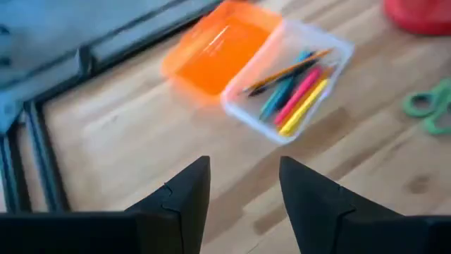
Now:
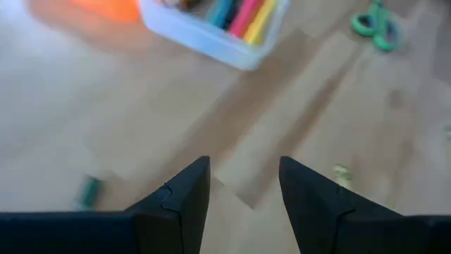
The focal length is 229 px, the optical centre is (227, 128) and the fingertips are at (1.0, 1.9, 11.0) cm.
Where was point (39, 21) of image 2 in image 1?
[174, 102]
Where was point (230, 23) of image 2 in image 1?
[278, 111]
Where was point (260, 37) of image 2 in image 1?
[292, 127]
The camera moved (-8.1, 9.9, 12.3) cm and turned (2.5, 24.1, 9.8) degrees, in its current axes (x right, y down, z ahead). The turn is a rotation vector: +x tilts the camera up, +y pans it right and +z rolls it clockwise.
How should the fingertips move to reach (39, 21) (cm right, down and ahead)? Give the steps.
In image 1: (174, 102)
Lens distortion: small
Without the rotation = (174, 102) rotated by (-2.5, -24.1, -9.8) degrees = (51, 129)
Parallax in y = 129 − 21 = 108 px
Pixels from centre = 129 − 128 = 1 px
Depth = (focal length × move down − pixels from centre × move ahead) ÷ parallax = (229 × 9.9 − 1 × 12.3) ÷ 108 = (2267.1 − 12.3) ÷ 108 = 2254.8 ÷ 108 = 20.9 cm
Right of the camera ≈ -17.4 cm
Down from the camera ≈ -9.9 cm
Offset = (right, down, depth) − fingertips = (-17.4, -9.9, 20.9) − (1.0, 1.9, 11.0) = (-18.4, -11.8, 9.9) cm
Between the fingers? no
